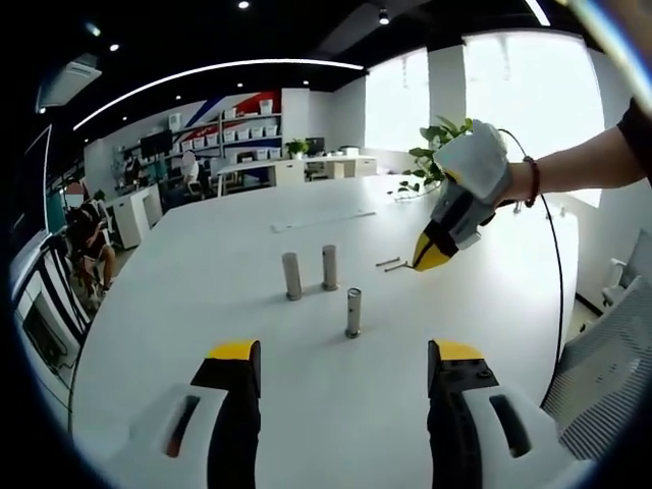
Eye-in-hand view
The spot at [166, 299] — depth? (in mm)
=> I'd estimate 270mm.
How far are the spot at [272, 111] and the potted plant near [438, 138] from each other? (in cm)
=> It comes to 500.3cm.
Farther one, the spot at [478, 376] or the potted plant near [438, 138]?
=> The potted plant near [438, 138] is more distant.
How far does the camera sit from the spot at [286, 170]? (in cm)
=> I'd say 272.1cm.
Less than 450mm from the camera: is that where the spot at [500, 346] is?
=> Yes
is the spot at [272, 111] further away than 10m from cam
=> No
